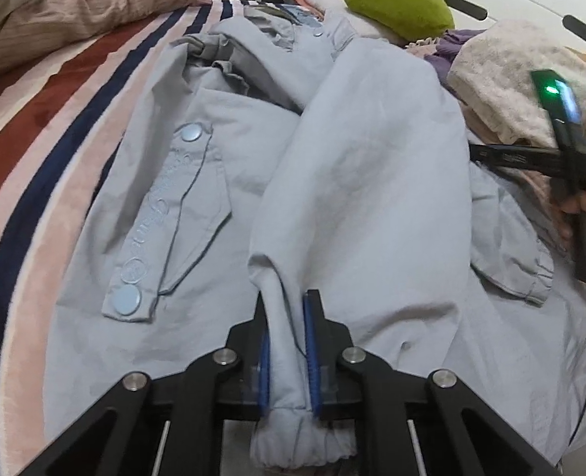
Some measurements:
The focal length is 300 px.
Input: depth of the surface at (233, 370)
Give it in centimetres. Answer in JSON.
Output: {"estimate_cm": 7.5}
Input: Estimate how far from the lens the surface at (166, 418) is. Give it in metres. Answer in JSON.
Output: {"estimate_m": 0.063}
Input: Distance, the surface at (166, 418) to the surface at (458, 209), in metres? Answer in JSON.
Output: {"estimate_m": 0.188}
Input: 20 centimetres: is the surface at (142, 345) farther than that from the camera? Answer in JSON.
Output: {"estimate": false}
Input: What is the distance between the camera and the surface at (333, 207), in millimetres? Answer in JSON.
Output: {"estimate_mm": 150}
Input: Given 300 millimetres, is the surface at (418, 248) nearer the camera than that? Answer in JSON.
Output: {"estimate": true}
